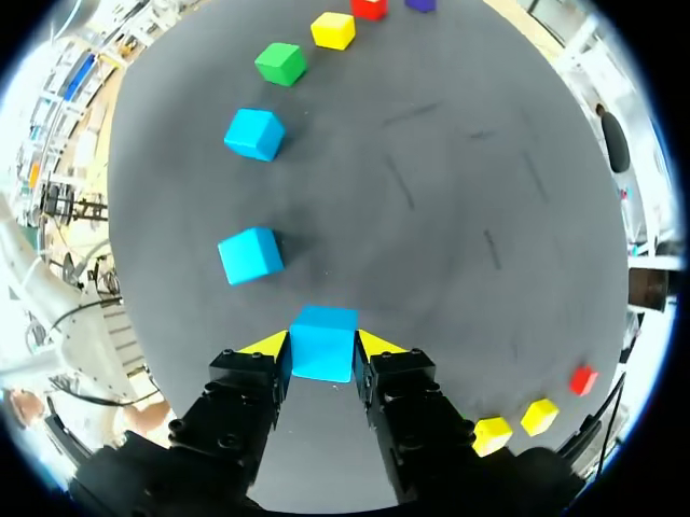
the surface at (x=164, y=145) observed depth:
7.2 in
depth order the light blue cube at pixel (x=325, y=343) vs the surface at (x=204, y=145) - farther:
the surface at (x=204, y=145)
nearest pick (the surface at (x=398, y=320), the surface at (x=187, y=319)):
the surface at (x=398, y=320)
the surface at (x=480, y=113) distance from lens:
5.4 in
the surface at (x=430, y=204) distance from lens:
5.8 in
